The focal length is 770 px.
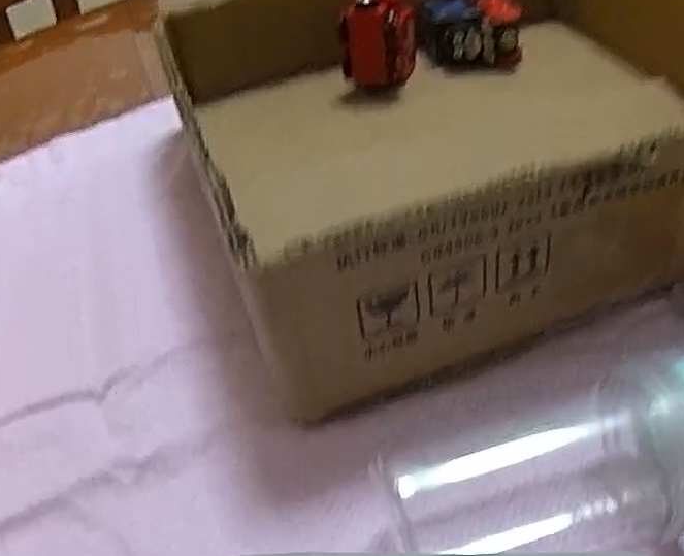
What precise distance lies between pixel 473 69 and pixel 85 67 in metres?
0.29

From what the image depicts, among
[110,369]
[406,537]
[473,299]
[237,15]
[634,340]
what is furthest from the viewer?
[237,15]

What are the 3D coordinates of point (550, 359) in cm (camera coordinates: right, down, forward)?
(7.6, 2.9, 27.1)

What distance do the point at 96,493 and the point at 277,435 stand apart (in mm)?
68

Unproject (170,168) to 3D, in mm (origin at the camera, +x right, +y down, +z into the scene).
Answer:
(-91, -60, 401)

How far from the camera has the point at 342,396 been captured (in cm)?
25.6

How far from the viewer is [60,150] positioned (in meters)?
0.44

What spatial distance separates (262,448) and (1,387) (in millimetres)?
126

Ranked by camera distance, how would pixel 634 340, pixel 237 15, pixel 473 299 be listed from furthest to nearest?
1. pixel 237 15
2. pixel 634 340
3. pixel 473 299

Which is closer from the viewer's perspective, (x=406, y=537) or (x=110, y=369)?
(x=406, y=537)

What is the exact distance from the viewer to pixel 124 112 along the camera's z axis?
0.47 meters

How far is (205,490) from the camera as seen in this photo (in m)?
0.25

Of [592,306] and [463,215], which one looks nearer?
[463,215]

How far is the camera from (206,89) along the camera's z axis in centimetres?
42.5

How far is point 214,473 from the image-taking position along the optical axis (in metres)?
0.25

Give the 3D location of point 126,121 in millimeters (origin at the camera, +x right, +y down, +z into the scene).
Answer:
(-132, -99, 453)

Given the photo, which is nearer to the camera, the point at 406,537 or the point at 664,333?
the point at 406,537

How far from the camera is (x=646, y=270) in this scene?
0.27 metres

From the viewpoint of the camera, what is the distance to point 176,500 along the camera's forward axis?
0.25m

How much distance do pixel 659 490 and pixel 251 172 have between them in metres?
0.24

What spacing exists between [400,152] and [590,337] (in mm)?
132

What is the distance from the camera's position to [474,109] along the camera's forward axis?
38.5 centimetres

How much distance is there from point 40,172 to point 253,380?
9.01 inches
